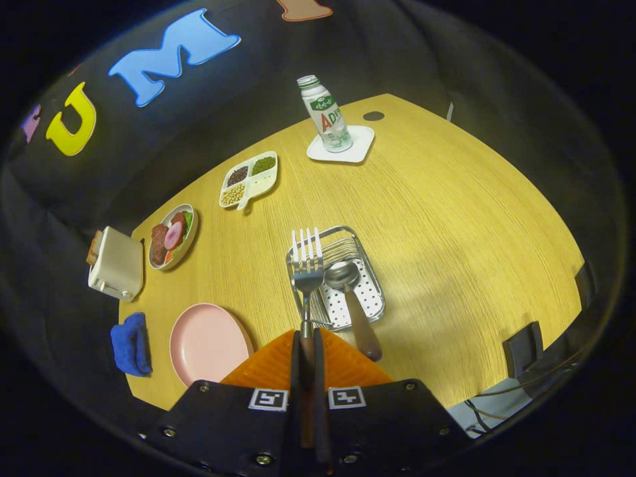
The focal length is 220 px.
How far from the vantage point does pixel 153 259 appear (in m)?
0.450

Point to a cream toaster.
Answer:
(114,263)

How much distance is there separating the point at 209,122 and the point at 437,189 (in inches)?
24.00

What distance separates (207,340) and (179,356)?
0.080 meters

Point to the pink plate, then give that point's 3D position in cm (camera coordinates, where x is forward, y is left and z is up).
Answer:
[207,341], at (29.6, 18.8, -20.1)

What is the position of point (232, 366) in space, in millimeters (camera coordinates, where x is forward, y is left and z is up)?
(263, 132, -228)

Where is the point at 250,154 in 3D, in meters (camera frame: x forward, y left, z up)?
(0.574, 0.194, 0.285)

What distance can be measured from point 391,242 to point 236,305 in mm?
271

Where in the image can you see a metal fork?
[307, 262]

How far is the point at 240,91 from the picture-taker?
0.429 m

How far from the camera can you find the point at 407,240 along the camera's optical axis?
0.291 meters

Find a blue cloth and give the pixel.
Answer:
(131, 344)

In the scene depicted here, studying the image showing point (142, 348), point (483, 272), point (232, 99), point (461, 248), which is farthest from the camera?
point (232, 99)

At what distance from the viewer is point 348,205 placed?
356mm

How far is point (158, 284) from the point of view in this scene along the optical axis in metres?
0.430

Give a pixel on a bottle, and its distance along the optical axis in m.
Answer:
(324, 113), 0.343 m

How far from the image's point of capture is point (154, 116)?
0.386m

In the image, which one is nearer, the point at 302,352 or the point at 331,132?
the point at 302,352

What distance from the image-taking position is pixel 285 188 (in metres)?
0.434

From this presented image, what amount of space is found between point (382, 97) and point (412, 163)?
0.396 meters

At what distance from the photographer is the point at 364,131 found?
1.425 feet

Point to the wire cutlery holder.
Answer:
[370,308]

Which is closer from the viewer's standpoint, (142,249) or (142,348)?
(142,348)
